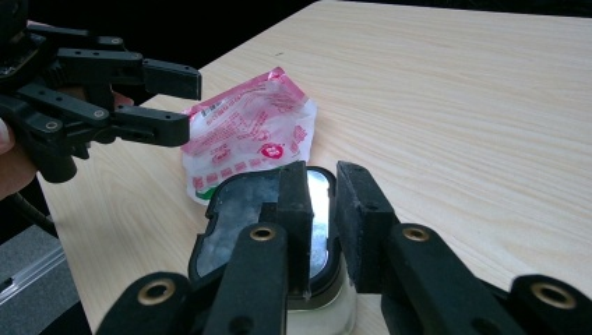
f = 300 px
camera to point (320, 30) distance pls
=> about 52.5 cm
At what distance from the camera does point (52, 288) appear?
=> about 108.2 cm
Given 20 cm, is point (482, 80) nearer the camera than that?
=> no
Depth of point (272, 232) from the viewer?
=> about 7.1 cm
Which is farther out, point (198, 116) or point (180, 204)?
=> point (198, 116)
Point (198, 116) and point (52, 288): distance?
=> about 115.3 cm
